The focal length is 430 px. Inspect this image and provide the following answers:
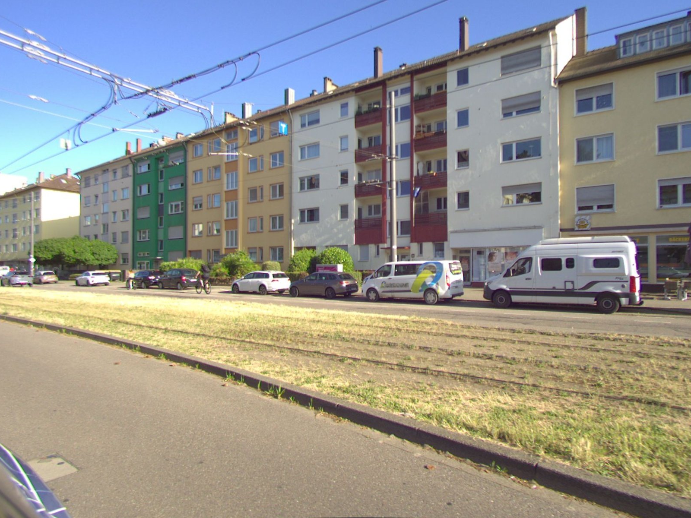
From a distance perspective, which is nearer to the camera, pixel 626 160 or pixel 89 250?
pixel 626 160

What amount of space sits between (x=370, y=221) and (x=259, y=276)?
1144 centimetres

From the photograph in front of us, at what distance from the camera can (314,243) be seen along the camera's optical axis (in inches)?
1460

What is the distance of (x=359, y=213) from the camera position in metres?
35.6

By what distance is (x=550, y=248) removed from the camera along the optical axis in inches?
655

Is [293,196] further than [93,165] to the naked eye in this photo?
No

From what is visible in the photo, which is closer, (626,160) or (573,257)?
(573,257)

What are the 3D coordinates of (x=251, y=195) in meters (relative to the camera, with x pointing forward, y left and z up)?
(42.48, 9.18, 5.99)

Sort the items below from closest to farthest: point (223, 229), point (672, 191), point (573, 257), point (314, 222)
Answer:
point (573, 257) → point (672, 191) → point (314, 222) → point (223, 229)

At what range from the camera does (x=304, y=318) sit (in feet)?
33.1

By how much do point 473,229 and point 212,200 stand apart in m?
29.3

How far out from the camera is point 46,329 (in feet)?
31.4

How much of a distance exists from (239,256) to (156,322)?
30.0 metres

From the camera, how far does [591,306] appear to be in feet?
52.8

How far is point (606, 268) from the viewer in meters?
15.3

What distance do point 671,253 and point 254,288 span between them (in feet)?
78.0

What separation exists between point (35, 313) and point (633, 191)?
27.0 m

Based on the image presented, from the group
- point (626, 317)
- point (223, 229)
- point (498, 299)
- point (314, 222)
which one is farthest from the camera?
point (223, 229)

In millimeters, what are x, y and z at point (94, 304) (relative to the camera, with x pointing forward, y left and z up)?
(13688, 7728, -1382)

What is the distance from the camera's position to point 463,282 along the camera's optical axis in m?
20.6

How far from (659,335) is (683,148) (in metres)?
19.8

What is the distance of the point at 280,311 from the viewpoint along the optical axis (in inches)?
449

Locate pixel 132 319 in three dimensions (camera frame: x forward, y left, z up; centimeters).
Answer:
(1022, 492, -136)
